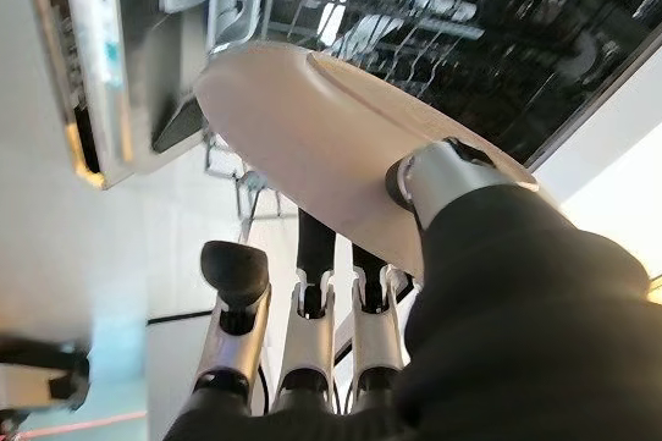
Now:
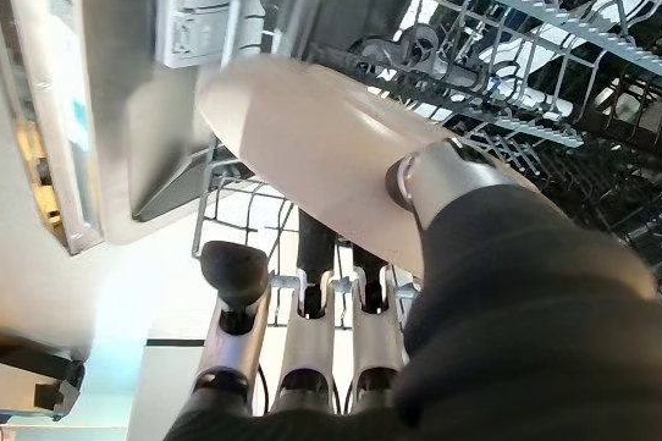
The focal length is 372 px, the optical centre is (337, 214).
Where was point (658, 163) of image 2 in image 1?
[548, 46]
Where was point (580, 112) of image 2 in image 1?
[481, 11]
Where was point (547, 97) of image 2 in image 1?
[456, 1]
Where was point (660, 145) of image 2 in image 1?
[547, 32]
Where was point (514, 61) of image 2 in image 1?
out of view
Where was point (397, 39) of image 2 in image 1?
out of view
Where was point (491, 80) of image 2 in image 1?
out of view
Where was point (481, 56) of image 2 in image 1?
out of view
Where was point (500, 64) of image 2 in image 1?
out of view
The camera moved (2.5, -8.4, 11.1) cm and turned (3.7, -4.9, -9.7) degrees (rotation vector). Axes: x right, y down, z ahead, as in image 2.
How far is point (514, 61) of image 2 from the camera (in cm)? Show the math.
In image 1: out of view, so can't triangulate
Depth ≈ 32.3 cm
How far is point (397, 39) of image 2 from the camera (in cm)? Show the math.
In image 1: out of view, so can't triangulate
Depth ≈ 29.3 cm
